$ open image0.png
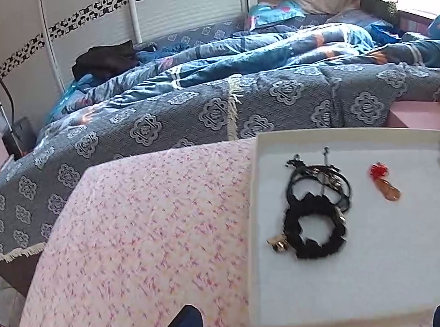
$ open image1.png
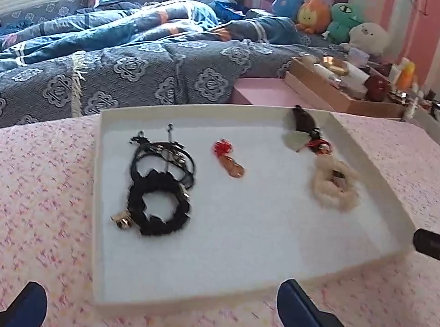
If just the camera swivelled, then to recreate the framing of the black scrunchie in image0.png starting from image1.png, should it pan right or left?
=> Left
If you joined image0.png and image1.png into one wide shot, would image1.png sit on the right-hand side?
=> Yes
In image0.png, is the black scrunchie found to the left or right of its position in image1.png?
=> Right
